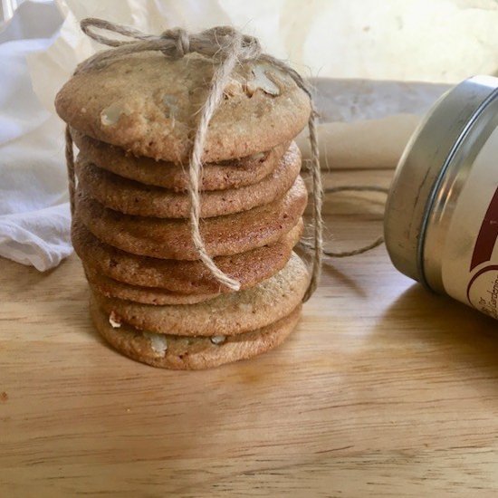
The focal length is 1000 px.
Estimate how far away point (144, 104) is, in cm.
28.7
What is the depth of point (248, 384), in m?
0.311
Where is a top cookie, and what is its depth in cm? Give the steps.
Position in the image: (175, 106)
Edge pixels: (55, 100), (309, 113)
Size in pixels = √((309 - 55)² + (113 - 100)²) = 254 px
Real size ≈ 7.4 cm
Depth = focal length × real size / size in pixels = 1000 × 7.4 / 254 = 29.1 cm
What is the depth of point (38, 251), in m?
0.364
